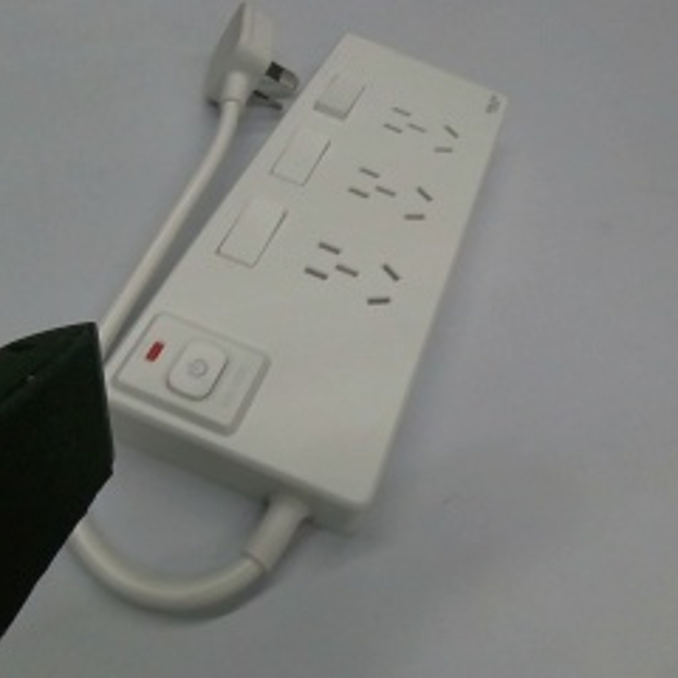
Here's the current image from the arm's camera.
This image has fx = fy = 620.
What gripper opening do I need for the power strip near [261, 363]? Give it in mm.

About 83 millimetres.

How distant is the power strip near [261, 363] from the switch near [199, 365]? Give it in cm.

About 1.8 centimetres.

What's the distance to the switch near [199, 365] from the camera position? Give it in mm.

About 180 millimetres.

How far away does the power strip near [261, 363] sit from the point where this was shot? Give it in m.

About 0.186 metres.

